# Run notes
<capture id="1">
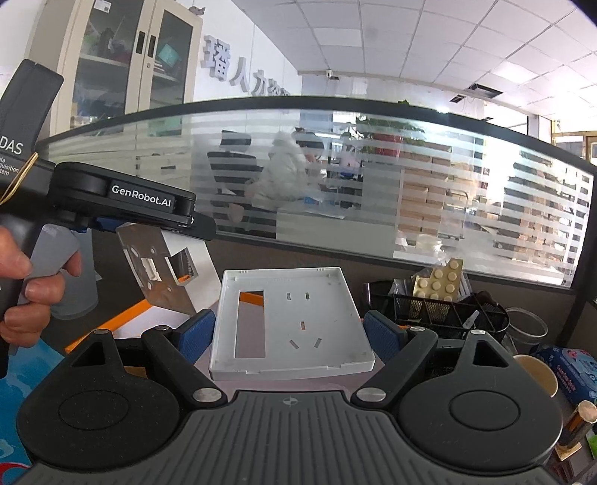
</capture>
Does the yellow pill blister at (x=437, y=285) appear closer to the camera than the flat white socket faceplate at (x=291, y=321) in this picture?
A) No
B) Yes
A
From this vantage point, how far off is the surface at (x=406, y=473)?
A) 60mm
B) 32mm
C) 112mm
B
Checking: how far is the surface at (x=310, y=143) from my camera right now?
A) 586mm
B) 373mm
B
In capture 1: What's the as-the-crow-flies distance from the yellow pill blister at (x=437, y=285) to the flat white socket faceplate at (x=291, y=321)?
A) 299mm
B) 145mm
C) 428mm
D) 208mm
A
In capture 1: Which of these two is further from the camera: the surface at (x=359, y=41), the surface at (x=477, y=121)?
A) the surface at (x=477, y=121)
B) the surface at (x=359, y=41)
B
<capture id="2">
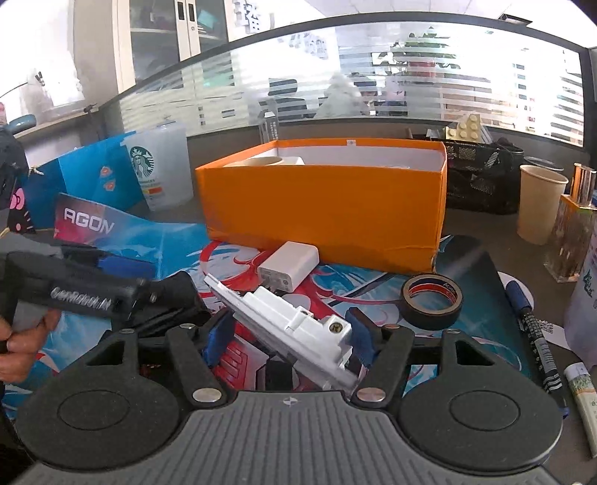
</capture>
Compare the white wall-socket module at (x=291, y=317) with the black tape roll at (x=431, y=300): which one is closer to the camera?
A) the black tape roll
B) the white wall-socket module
B
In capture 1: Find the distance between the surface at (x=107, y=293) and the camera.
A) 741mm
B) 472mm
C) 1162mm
B
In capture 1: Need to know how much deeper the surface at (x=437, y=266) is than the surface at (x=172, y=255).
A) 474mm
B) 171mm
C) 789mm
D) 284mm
B
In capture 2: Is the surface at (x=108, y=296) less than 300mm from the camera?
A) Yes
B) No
A
